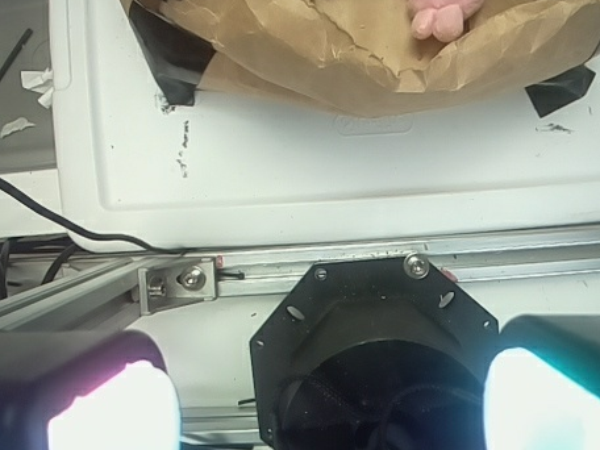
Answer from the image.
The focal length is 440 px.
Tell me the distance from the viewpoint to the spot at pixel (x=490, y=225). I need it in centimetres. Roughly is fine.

28 cm

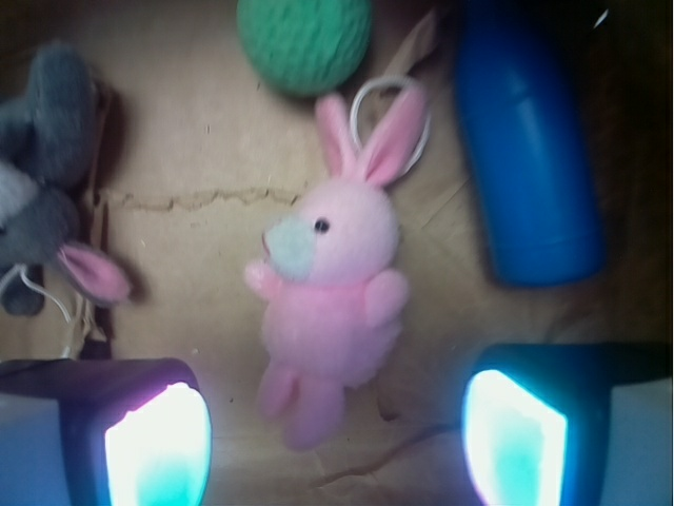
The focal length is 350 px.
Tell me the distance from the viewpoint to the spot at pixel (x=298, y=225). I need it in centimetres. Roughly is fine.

10 cm

